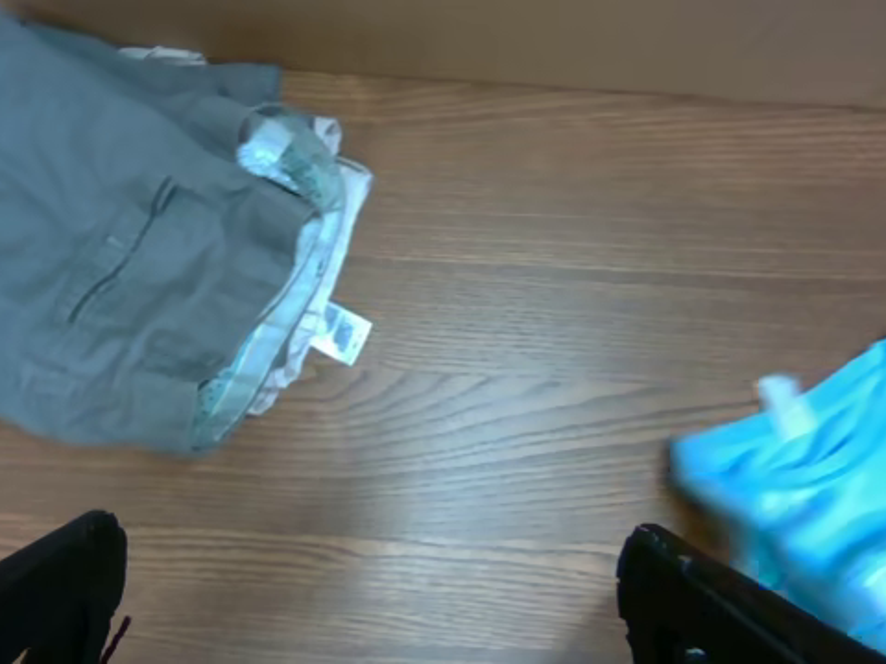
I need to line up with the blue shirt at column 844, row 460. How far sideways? right by 32.0 cm
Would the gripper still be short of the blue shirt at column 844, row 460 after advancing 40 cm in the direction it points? no
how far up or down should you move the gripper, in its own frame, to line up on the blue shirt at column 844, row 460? down by 18.4 cm
